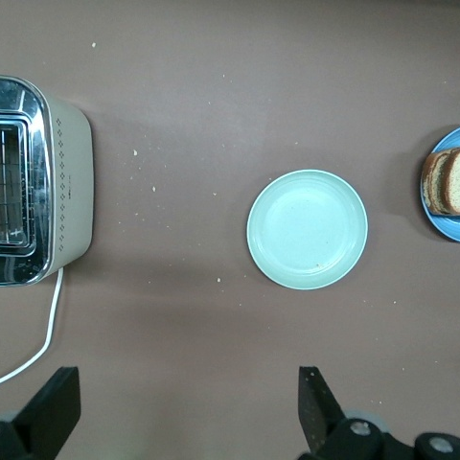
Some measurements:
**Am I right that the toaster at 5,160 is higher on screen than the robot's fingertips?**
Yes.

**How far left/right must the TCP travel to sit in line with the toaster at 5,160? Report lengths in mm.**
It's 243 mm left.

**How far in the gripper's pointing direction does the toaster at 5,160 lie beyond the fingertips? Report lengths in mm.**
The toaster at 5,160: 294 mm.

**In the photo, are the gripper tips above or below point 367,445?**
In the photo, the gripper tips are above point 367,445.

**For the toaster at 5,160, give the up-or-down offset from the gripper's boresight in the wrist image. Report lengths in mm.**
Should be 126 mm up.

